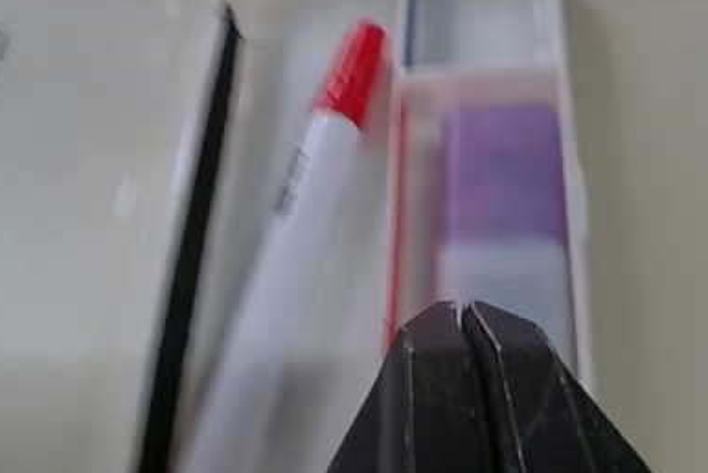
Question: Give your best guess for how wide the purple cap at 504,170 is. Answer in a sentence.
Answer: The width across the purple cap at 504,170 works out to 0.024 m.

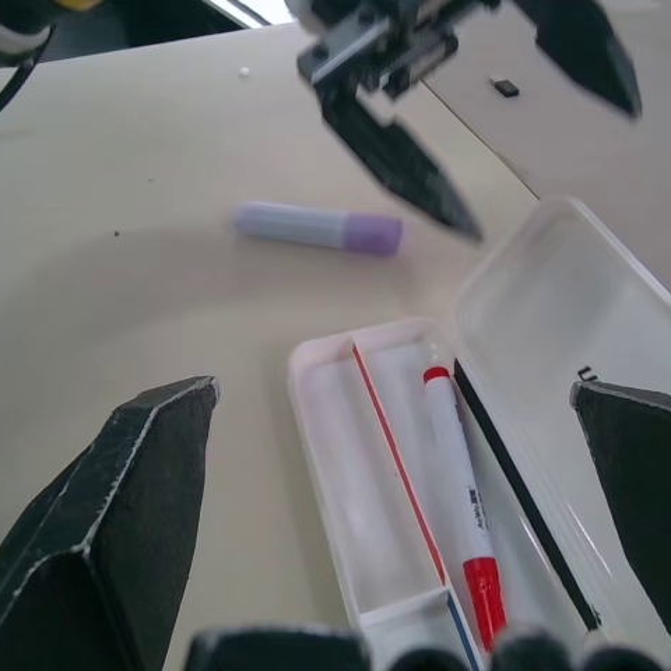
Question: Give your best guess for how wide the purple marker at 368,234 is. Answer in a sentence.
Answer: The width across the purple marker at 368,234 works out to 0.023 m.

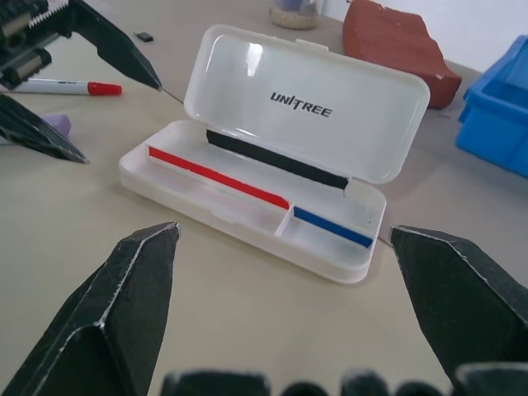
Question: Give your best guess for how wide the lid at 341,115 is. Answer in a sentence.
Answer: The width across the lid at 341,115 works out to 0.092 m.

